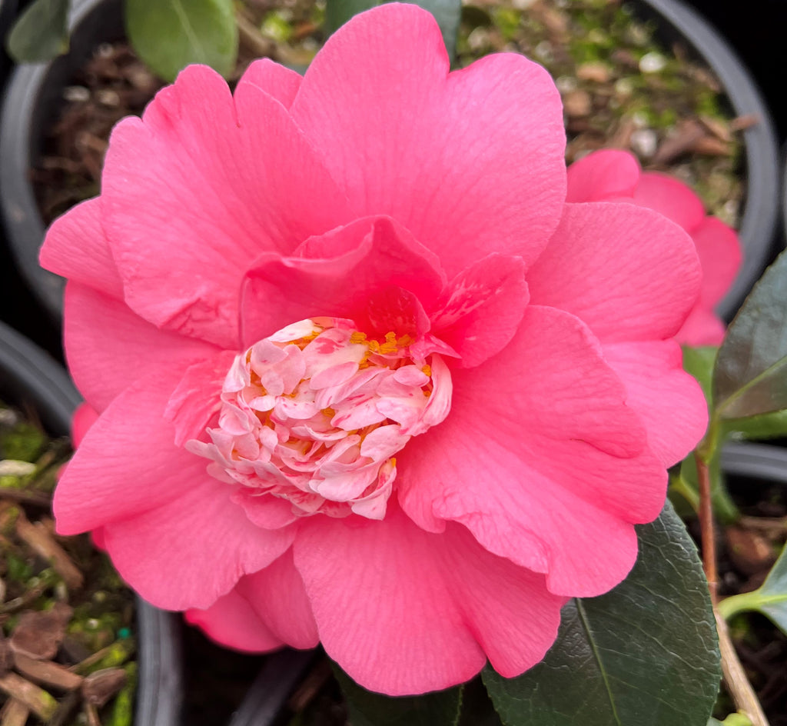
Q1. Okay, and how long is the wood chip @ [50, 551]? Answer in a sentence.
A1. In real life, the wood chip @ [50, 551] is about 22 mm long.

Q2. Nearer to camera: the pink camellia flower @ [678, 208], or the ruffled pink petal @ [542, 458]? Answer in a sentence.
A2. Of the pink camellia flower @ [678, 208] and the ruffled pink petal @ [542, 458], nearest the camera position is the ruffled pink petal.

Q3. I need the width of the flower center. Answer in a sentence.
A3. To grasp the flower center, the gripper must open about 40 mm.

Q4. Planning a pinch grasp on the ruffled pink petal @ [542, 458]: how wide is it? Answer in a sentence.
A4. To fit around the ruffled pink petal @ [542, 458], the fingers should spread 38 mm.

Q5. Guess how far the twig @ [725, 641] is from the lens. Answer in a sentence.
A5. From the lens, the twig @ [725, 641] is about 212 mm away.

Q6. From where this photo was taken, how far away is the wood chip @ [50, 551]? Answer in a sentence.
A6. The distance between the lens and the wood chip @ [50, 551] is 268 mm.

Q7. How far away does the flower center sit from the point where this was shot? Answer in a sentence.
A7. The range from the camera to the flower center is 169 mm.

